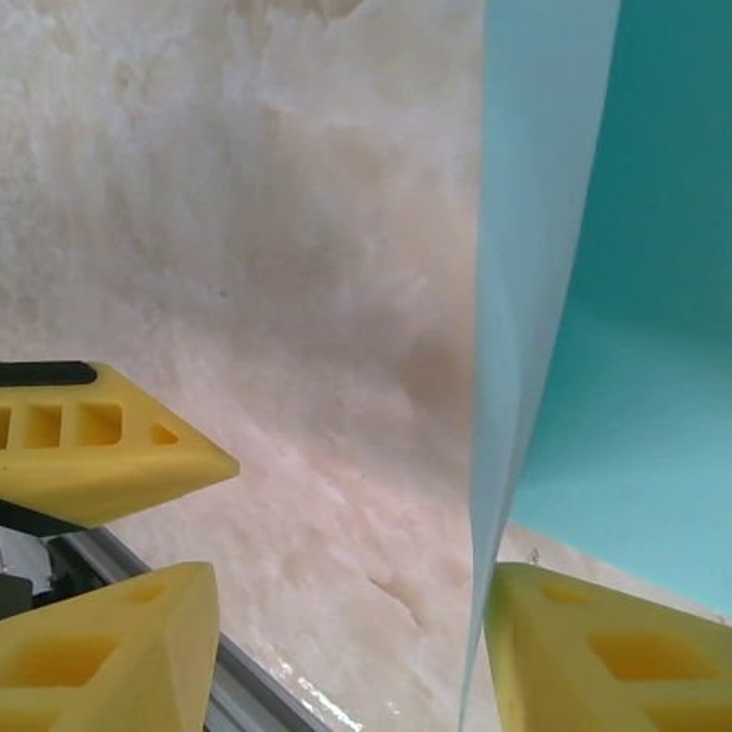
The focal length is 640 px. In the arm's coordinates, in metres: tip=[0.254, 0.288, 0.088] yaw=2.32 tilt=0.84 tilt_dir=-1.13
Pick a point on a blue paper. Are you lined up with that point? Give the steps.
Blue paper: pixel (697, 451)
Where the gripper would land if lowered vertically: (601, 450)
Error right in the picture ≈ 0.020 m
Error up in the picture ≈ 0.006 m
Picture right, in the arm's axes = (cos(yaw), sin(yaw)) = (cos(2.32), sin(2.32)) = (-0.681, 0.732)
Picture up, in the arm's axes = (-sin(yaw), cos(yaw)) = (-0.732, -0.681)
Move = error right * picture right + error up * picture up = 0.020 * (-0.681, 0.732) + 0.006 * (-0.732, -0.681) = (-0.018, 0.011) m
New position = tip + move = (0.254, 0.288) + (-0.018, 0.011) = (0.236, 0.299) m
Distance to move = sqrt((-0.018)^2 + 0.011^2) = 0.021 m
Lined up (within 0.02 m)? 0.021 >= 0.02, so no
